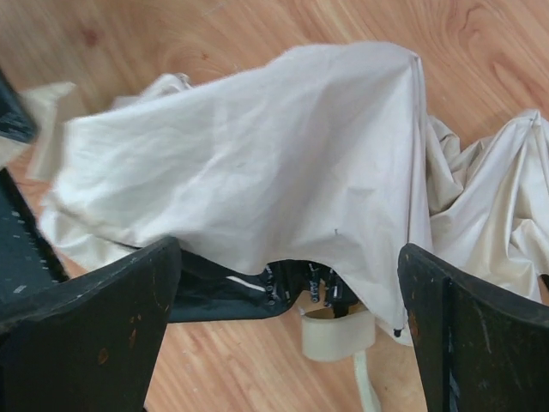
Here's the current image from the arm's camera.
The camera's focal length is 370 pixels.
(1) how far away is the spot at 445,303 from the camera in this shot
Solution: Around 95 mm.
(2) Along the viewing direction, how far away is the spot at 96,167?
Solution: About 147 mm.
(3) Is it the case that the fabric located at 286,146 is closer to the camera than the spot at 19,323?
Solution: no
